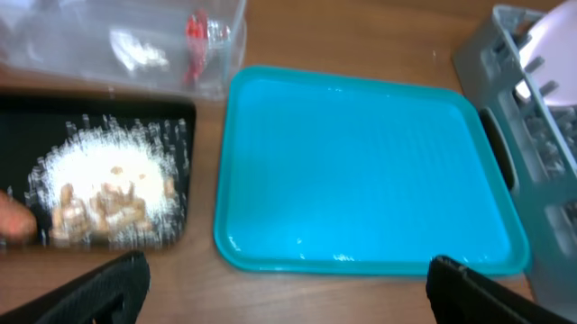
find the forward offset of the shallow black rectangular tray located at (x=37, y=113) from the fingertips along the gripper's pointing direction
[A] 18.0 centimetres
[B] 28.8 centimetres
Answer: [B] 28.8 centimetres
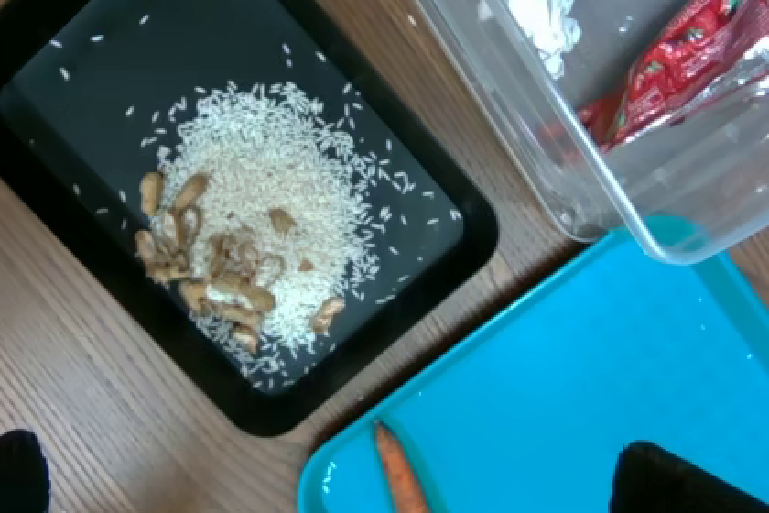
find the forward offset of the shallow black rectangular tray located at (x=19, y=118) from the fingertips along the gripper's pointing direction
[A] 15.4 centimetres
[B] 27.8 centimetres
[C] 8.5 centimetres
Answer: [B] 27.8 centimetres
